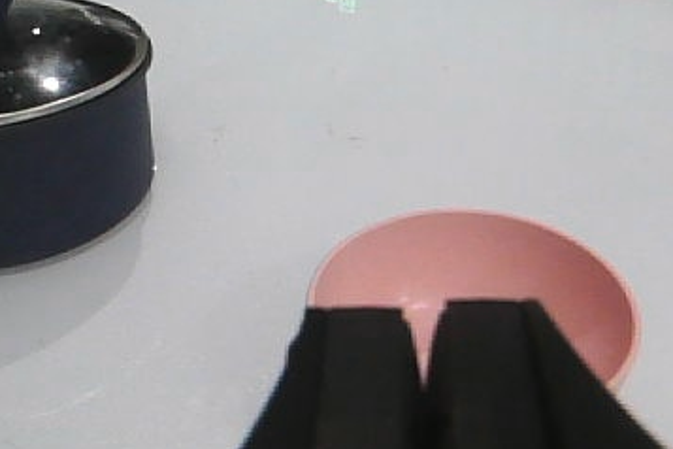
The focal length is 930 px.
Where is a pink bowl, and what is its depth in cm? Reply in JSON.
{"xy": [413, 263], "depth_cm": 43.0}
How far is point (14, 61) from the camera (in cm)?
47.9
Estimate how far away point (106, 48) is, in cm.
51.0
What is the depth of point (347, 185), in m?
0.56
